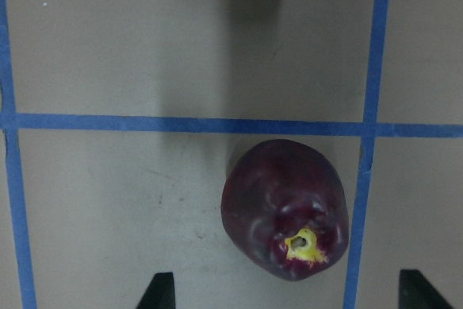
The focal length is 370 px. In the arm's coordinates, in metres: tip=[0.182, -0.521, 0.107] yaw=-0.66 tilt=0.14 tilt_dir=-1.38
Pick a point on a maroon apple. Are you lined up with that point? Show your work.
Maroon apple: pixel (284, 210)
Spot straight below the gripper: (273, 245)
Error right in the image ≈ 0.006 m
Error up in the image ≈ 0.018 m
Image right, in the arm's axes = (cos(yaw), sin(yaw)) = (cos(-0.66), sin(-0.66)) = (0.790, -0.613)
Image up, in the arm's axes = (-sin(yaw), cos(yaw)) = (0.613, 0.790)
Move = error right × image right + error up × image up = 0.006 × (0.790, -0.613) + 0.018 × (0.613, 0.790) = (0.016, 0.011) m
Target = tip + move = (0.182, -0.521) + (0.016, 0.011) = (0.198, -0.510) m
Length of the move = √(0.016² + 0.011²) = 0.019 m
Lined up (within 0.02 m)? 0.019 < 0.02, so yes
